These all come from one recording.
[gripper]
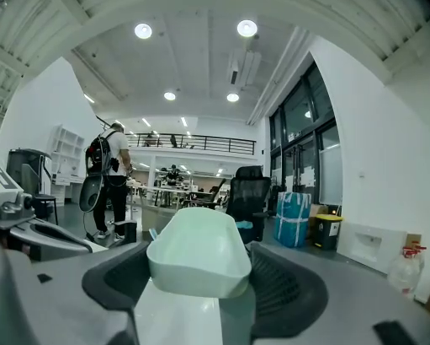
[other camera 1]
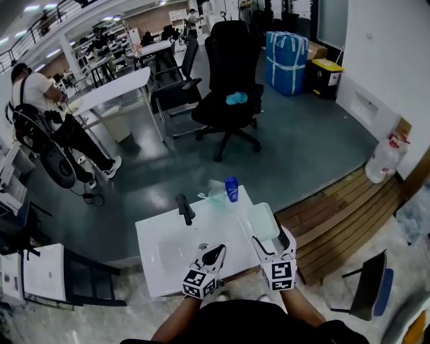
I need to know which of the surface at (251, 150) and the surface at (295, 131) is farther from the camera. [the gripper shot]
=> The surface at (251, 150).
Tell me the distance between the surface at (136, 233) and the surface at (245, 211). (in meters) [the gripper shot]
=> 1.19 meters.
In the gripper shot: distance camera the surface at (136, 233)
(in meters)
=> 0.34 meters.
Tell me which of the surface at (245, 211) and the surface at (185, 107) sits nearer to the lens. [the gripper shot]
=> The surface at (245, 211).
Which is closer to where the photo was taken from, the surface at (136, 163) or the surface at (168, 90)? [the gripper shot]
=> The surface at (168, 90).
